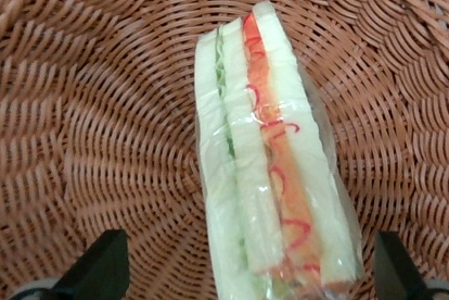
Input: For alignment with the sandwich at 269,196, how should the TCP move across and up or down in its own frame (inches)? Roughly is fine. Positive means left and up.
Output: [0, 1]
